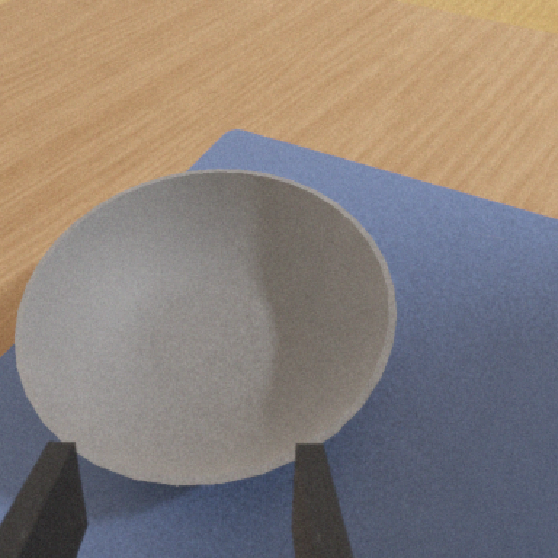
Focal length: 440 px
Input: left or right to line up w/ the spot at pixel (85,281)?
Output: left
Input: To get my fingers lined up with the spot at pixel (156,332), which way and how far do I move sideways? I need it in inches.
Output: 1.3 in to the left
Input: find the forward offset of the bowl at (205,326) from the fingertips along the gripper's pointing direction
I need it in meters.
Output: 0.145 m
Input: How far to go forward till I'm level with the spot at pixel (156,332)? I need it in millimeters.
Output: 144 mm
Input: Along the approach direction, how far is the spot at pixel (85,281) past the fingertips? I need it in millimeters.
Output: 146 mm
